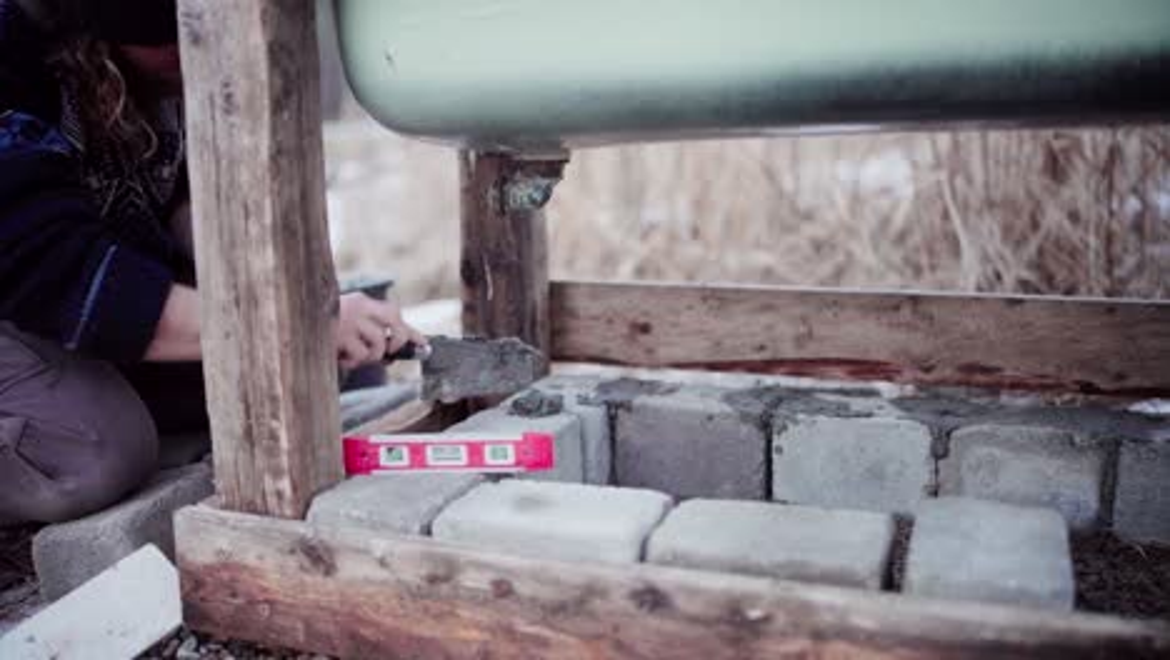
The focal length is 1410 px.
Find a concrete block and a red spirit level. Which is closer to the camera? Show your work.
Concrete block: pixel (776, 541), depth ≈ 129.3 cm
Red spirit level: pixel (448, 453), depth ≈ 146.9 cm
Compare the depths: 129.3 < 146.9
Closer to the camera: concrete block
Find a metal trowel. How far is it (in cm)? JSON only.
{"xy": [473, 366], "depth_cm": 160.0}
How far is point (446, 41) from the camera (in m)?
1.311
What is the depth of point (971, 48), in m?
1.186
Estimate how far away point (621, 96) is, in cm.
128.2
